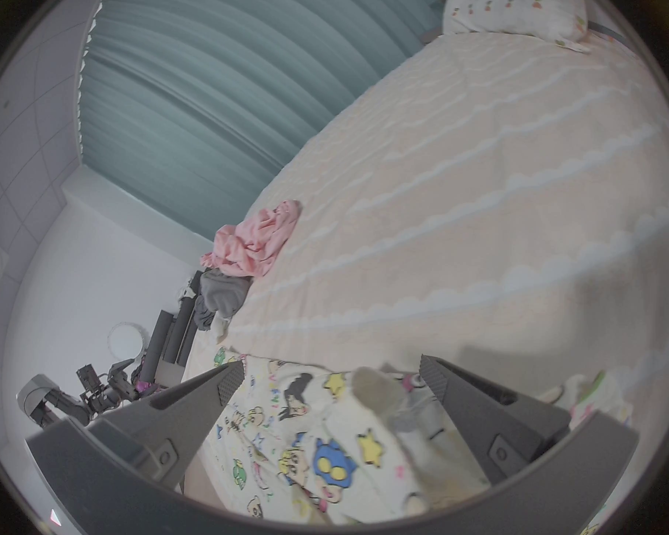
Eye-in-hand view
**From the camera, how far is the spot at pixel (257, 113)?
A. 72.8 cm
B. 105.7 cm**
B

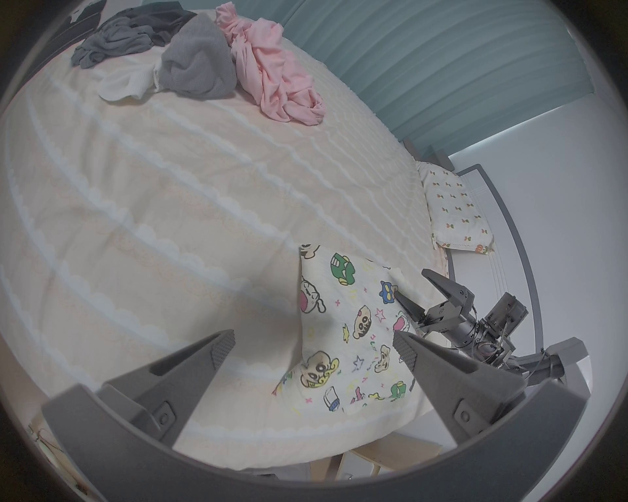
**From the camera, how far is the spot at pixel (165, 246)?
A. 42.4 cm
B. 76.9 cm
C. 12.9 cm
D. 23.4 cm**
C

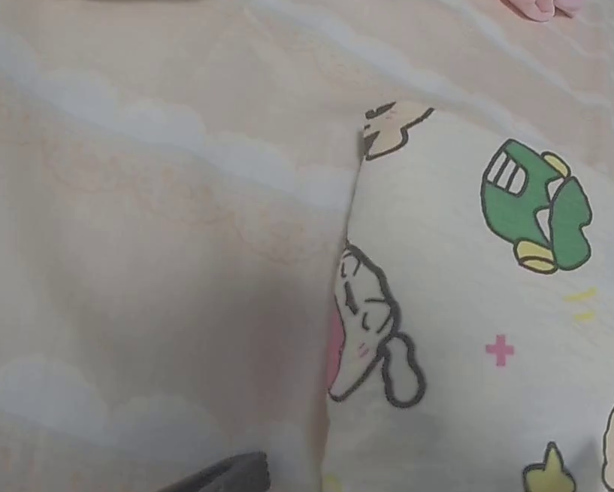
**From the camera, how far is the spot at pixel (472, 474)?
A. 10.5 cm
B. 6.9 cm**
B

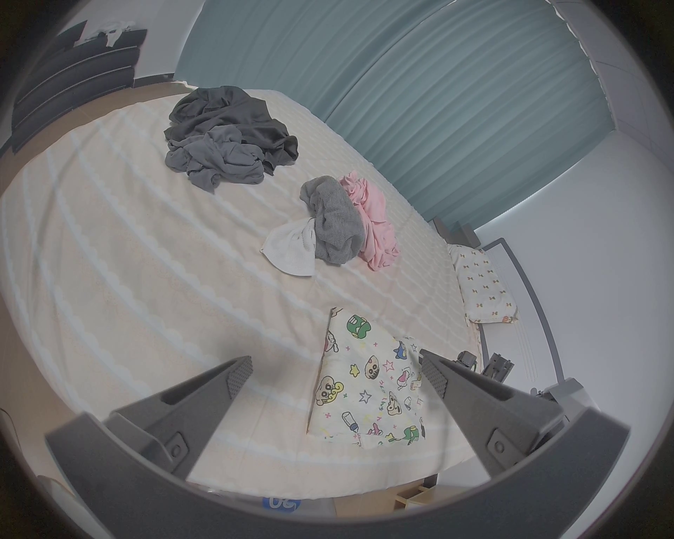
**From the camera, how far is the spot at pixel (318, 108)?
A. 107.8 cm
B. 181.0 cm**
A

